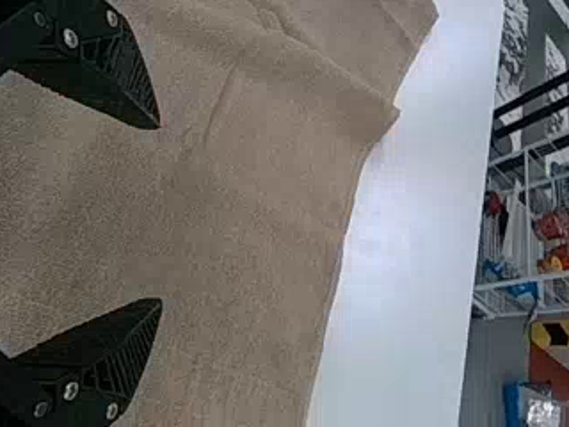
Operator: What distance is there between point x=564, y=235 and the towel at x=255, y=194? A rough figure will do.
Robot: ~157 centimeters
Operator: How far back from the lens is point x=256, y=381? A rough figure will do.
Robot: ~28 centimeters
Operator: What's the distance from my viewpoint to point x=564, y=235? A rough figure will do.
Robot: ~142 centimeters
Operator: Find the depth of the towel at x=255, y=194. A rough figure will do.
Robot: ~32 centimeters
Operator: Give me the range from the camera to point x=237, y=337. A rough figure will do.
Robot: ~28 centimeters
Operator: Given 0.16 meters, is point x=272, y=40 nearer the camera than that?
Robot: no
